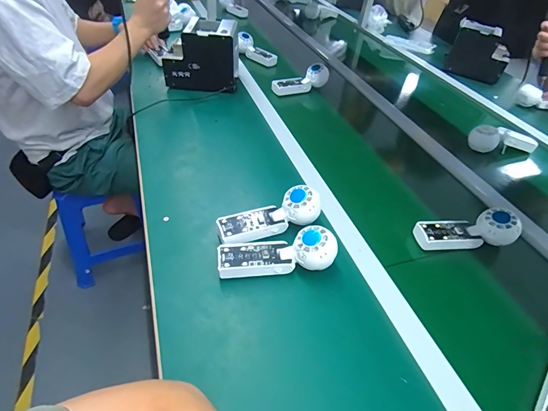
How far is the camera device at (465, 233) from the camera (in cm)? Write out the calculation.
Endpoints: (413, 236), (521, 224)
Real size ≈ 18.3 cm
Apparent size = sqrt((521 - 413)^2 + (236 - 224)^2) = 109 px
Focal length ≈ 340 px
Distance = focal length * real size / apparent size = 340 * 18.3 / 109 = 57.1 cm
